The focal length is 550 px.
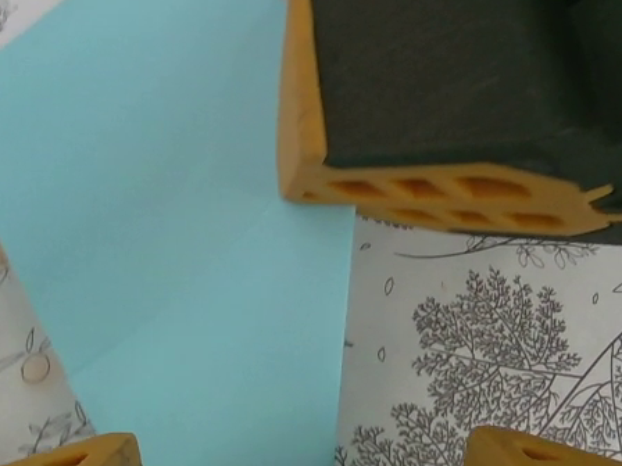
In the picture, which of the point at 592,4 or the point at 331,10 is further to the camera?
the point at 331,10

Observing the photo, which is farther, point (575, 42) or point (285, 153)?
point (285, 153)

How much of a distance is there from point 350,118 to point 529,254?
0.389 feet

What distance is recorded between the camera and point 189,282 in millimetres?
139

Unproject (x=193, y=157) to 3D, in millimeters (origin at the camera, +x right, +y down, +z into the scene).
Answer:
(-31, -20, 145)

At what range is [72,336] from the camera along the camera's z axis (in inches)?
5.62

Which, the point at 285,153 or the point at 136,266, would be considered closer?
the point at 285,153

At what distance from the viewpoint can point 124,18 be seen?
158mm

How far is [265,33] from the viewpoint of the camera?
15.0cm

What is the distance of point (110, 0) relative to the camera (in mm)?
160

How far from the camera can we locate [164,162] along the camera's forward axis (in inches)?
5.75

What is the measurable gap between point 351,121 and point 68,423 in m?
0.118

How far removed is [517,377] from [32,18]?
0.216 meters

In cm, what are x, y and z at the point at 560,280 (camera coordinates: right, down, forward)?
(7.8, 1.5, 17.3)

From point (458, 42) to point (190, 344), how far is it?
9.7 centimetres

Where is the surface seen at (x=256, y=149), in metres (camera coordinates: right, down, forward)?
(-0.014, -0.022, 0.143)

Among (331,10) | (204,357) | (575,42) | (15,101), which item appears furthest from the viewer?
(15,101)

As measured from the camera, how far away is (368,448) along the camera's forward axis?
14.7cm

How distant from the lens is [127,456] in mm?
86

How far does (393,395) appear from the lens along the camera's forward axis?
15.4 centimetres

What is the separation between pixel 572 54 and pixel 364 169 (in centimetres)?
3.0

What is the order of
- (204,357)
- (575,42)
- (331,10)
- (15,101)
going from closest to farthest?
(575,42) < (331,10) < (204,357) < (15,101)

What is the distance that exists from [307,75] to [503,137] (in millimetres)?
36
